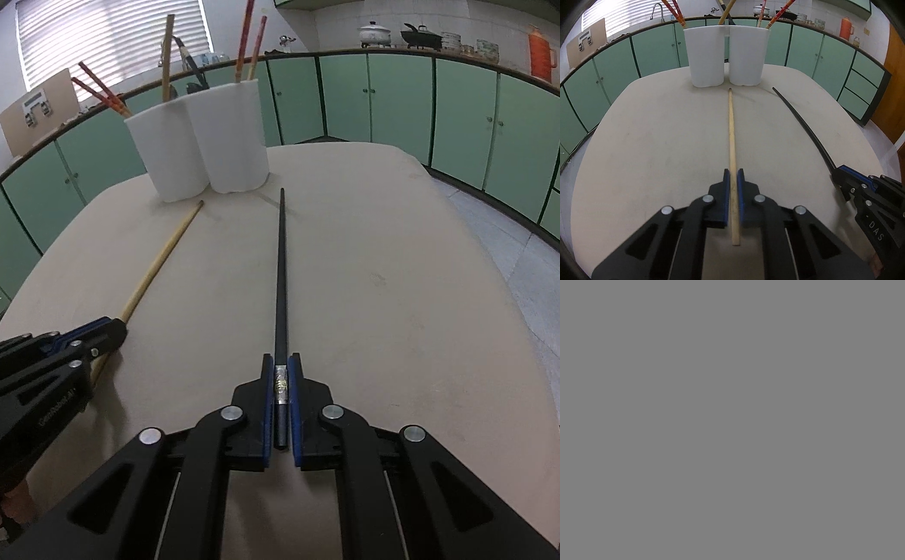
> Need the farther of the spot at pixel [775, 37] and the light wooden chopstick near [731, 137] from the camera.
It would be the spot at pixel [775, 37].
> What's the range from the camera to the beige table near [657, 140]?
It's roughly 0.155 m from the lens.
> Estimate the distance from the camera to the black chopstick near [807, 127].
I'd say 0.173 m.
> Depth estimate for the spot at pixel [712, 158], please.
Approximately 0.140 m.
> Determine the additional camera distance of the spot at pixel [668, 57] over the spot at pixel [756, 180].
The spot at pixel [668, 57] sits 1.010 m further back.
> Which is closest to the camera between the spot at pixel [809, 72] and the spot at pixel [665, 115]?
The spot at pixel [665, 115], it seems.
